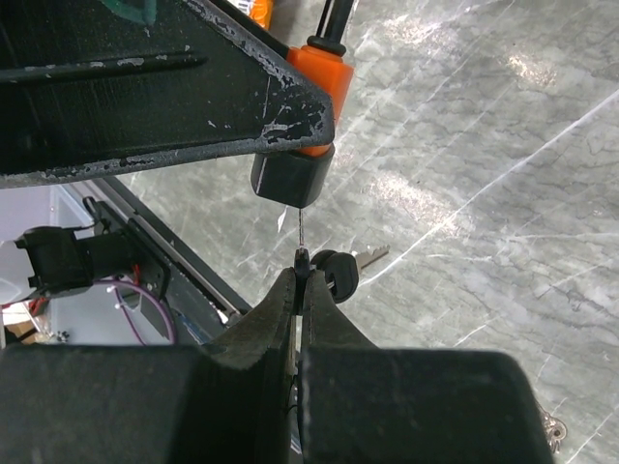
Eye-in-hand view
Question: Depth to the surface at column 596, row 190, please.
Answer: 21.8 centimetres

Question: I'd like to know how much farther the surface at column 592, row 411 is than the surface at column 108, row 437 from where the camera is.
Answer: 21.0 centimetres

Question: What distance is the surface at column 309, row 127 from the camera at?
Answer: 9.6 centimetres

